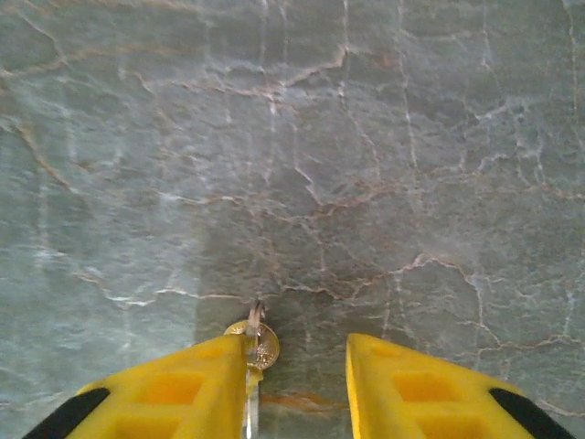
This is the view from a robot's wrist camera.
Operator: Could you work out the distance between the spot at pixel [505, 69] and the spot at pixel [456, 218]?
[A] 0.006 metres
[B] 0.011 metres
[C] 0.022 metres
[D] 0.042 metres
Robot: D
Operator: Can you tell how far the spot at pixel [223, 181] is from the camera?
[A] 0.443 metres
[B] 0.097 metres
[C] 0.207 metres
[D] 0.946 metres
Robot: B
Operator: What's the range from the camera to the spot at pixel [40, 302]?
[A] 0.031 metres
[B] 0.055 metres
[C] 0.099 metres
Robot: C
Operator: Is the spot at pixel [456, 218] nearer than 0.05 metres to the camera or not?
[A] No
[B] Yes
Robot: A
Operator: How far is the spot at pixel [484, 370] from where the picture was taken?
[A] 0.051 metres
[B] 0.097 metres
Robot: B
